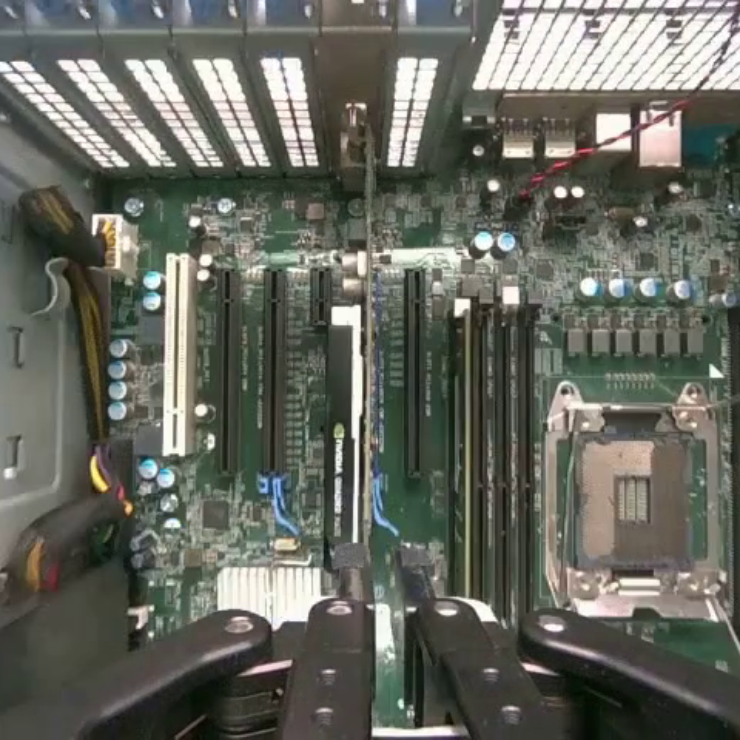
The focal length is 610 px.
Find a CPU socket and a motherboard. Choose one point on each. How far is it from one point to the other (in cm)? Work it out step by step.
CPU socket: at (629, 474), depth ≈ 26.2 cm
Motherboard: at (455, 369), depth ≈ 26.3 cm
Gap in the image plane ≈ 8.9 cm
Depth gap = 26.3 - 26.2 = 0.1 cm
Distance = √(gap in the image plane² + depth gap²) = √(8.9² + 0.1²) = 8.9 cm
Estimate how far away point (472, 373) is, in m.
0.26
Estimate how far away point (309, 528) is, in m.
0.26
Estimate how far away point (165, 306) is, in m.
0.26
